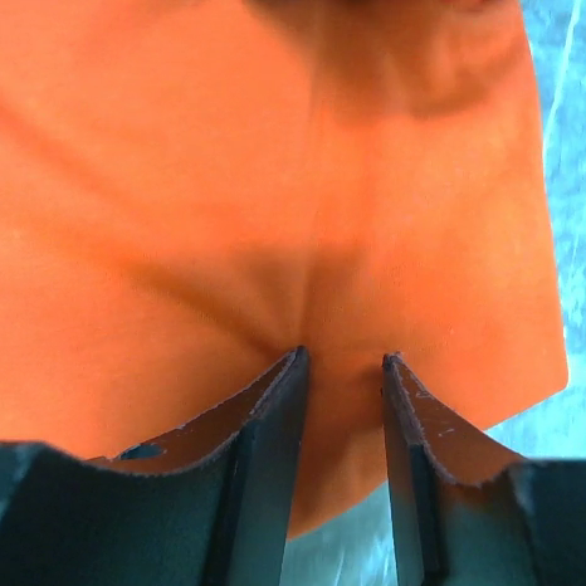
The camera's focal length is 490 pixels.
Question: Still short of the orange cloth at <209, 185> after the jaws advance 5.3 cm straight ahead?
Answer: no

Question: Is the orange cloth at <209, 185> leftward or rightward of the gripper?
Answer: left

